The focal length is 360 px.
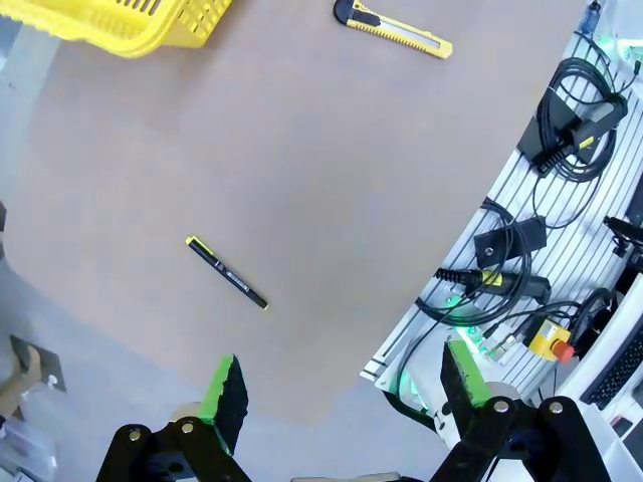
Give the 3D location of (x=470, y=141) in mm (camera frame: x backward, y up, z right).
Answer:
(-409, 127, 185)

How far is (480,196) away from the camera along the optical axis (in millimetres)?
432

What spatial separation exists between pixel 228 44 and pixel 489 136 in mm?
333

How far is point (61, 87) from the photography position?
363 mm

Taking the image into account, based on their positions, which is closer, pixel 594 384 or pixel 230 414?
pixel 230 414

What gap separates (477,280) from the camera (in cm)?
60.2

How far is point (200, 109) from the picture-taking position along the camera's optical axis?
38.7cm

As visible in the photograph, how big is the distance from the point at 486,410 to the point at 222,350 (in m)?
0.452

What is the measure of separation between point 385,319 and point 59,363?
186.1 cm

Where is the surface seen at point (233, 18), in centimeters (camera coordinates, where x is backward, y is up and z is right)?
(-35.4, 26.0, -9.9)

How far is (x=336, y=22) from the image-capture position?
1.184 ft

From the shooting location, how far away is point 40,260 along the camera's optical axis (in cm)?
43.8

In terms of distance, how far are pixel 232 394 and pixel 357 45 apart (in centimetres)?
38.2

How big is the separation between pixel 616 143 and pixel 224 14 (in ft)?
2.458

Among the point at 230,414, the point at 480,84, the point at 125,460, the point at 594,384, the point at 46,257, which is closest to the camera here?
the point at 125,460

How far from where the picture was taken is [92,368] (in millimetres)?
1512

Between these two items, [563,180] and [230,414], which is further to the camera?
[563,180]

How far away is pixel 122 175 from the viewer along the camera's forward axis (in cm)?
40.6

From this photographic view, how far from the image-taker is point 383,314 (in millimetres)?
479

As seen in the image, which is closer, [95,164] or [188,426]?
[188,426]

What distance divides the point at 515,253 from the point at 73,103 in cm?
72.8

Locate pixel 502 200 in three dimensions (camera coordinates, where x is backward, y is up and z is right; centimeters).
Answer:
(-58.2, 7.8, 32.1)

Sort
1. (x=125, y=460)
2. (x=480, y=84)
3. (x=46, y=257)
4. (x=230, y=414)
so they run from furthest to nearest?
1. (x=46, y=257)
2. (x=480, y=84)
3. (x=230, y=414)
4. (x=125, y=460)
